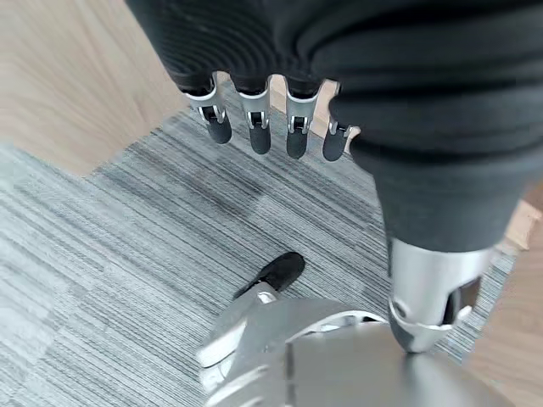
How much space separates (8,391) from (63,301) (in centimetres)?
19.6

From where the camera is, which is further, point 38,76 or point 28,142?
point 28,142

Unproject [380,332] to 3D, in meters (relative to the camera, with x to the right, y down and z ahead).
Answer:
(0.043, 0.047, 0.110)

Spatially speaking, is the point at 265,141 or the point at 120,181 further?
the point at 120,181

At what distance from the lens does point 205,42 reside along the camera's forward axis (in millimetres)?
71

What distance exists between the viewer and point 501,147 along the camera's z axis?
0.155ft

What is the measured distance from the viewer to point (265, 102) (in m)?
0.15

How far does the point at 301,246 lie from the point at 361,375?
51.5 cm

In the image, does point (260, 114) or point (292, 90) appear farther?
point (260, 114)

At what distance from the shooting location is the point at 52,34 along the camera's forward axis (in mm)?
312

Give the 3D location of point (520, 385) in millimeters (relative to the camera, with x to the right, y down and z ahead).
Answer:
(481, 331, 513)

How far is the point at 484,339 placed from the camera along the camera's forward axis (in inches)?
24.41

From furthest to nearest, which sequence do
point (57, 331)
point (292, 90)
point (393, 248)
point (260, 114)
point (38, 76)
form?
point (57, 331), point (38, 76), point (260, 114), point (292, 90), point (393, 248)

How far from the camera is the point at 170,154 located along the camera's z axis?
61.5 cm

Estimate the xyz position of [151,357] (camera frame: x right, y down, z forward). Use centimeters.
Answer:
(-25.7, 28.7, 54.7)

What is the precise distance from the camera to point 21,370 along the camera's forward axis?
519 mm

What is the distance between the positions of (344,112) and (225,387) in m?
0.14

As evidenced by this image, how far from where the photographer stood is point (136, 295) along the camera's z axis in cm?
56.3

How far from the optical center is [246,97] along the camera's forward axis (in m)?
0.14

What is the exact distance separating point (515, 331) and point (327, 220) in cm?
46.3

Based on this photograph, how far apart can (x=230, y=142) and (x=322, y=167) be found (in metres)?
0.23

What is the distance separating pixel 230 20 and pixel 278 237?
557mm

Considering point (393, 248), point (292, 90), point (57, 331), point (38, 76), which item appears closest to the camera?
point (393, 248)
